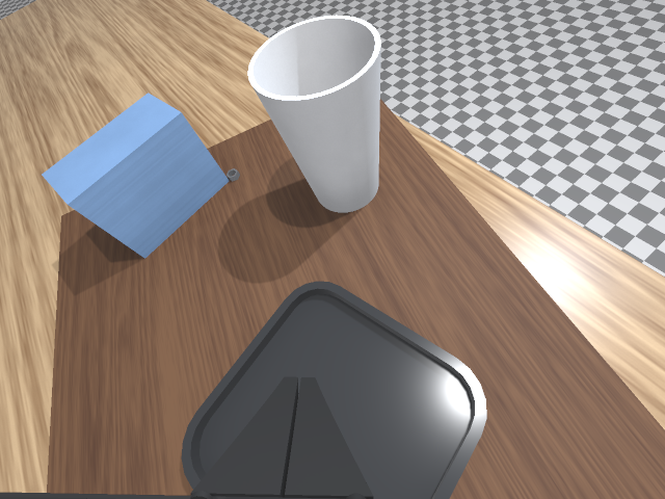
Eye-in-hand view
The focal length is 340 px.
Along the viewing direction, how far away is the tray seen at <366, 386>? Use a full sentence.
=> The estimated depth of the tray seen at <366, 386> from the camera is 195 millimeters.
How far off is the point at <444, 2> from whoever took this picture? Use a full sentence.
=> From where the picture was taken, the point at <444, 2> is about 1566 millimeters away.
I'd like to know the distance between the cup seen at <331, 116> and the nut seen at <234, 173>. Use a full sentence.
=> The estimated distance from the nut seen at <234, 173> to the cup seen at <331, 116> is 158 millimeters.
